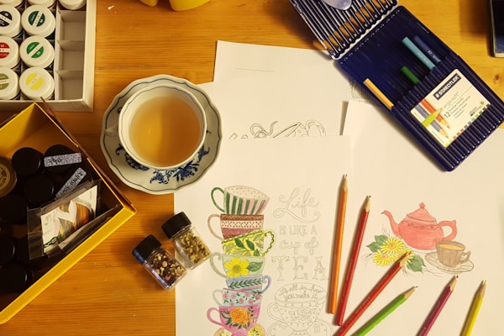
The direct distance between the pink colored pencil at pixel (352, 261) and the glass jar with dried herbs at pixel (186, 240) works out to 204 millimetres.
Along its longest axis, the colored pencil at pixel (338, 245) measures 170 millimetres.
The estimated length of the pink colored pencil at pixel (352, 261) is 161 millimetres.
